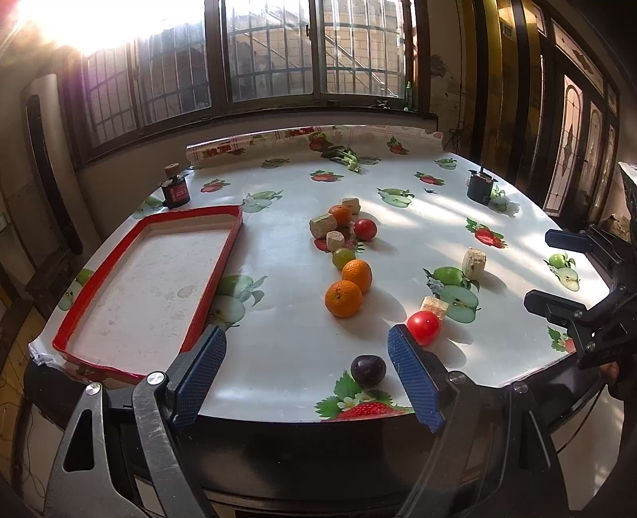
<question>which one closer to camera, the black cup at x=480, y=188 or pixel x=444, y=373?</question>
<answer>pixel x=444, y=373</answer>
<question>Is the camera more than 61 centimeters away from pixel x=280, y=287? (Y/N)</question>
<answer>N</answer>
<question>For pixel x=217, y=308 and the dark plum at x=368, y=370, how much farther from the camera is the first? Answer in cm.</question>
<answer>about 8.5 centimeters</answer>
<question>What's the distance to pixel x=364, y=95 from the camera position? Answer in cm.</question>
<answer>about 127.5 centimeters</answer>
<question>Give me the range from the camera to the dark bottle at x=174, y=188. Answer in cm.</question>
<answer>about 45.6 centimeters</answer>
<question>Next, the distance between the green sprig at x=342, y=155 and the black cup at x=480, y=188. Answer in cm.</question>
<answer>about 37.7 centimeters</answer>
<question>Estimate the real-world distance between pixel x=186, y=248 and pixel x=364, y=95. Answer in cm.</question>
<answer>about 149.6 centimeters</answer>
